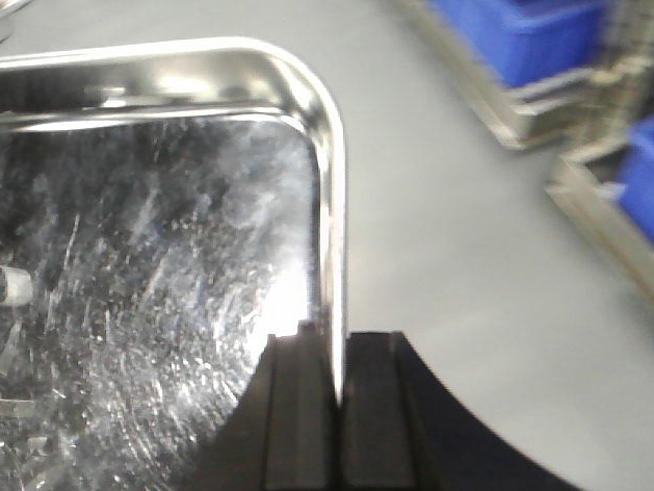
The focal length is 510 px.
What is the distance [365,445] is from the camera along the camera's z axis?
3.49 inches

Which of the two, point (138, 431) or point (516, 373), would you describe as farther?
point (516, 373)

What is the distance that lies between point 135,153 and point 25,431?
0.10 metres

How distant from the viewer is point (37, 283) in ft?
0.64

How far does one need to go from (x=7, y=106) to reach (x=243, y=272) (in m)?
0.14

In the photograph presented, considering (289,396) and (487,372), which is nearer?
(289,396)

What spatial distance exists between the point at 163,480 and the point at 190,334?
4.8 cm

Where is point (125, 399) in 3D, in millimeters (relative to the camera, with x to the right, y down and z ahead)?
(-65, 50, 169)

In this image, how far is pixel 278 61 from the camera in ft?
0.65

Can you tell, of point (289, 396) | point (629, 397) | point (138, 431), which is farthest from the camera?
point (629, 397)

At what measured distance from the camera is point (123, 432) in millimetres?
168

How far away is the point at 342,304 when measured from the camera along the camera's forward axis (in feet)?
0.48

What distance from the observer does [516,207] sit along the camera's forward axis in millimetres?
1315

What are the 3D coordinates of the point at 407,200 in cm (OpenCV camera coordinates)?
(20.5, -11.6, 131.3)

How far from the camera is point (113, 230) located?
0.19 m

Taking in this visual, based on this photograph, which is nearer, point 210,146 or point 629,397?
point 210,146

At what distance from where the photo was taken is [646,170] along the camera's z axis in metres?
1.27

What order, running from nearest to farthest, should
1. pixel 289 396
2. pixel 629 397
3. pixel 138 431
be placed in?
pixel 289 396, pixel 138 431, pixel 629 397

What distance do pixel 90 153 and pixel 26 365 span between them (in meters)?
0.08

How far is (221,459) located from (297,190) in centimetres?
12.3

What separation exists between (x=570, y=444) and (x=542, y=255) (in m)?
0.41

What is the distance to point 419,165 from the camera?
135.9cm

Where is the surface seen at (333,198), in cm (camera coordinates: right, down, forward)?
(0.2, -1.8, 19.4)
